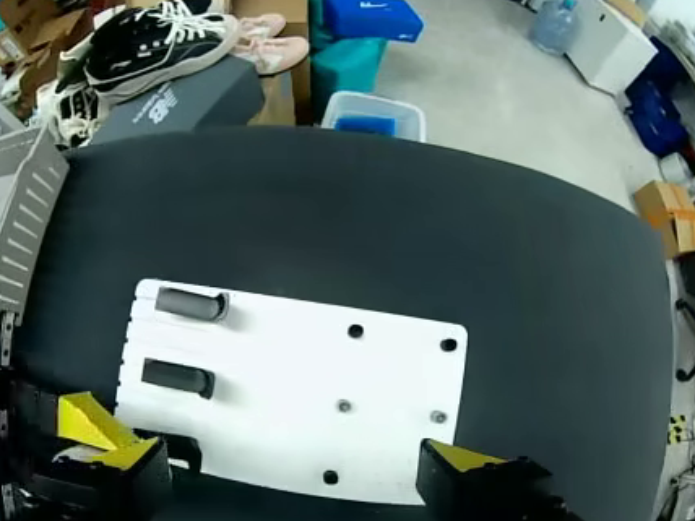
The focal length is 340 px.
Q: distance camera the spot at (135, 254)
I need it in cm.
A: 29.0
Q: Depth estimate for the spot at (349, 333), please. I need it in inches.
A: 10.7
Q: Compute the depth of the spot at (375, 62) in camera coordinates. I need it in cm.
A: 112.7
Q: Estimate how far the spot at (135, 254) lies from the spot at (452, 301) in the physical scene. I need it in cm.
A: 30.4
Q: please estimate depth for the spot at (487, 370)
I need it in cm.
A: 28.1
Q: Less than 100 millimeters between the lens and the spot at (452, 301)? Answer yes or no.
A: no
